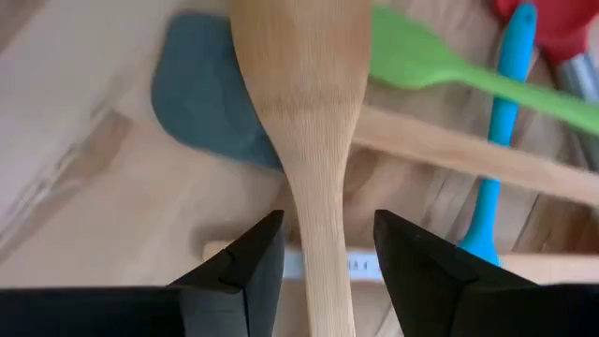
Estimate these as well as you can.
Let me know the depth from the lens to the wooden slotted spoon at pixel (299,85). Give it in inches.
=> 4.9 inches.
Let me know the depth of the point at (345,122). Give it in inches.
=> 5.0 inches.
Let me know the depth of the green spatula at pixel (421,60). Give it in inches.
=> 6.1 inches.
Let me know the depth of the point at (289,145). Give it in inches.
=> 5.0 inches.
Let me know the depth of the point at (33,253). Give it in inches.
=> 4.8 inches.
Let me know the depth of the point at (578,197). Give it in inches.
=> 6.2 inches.
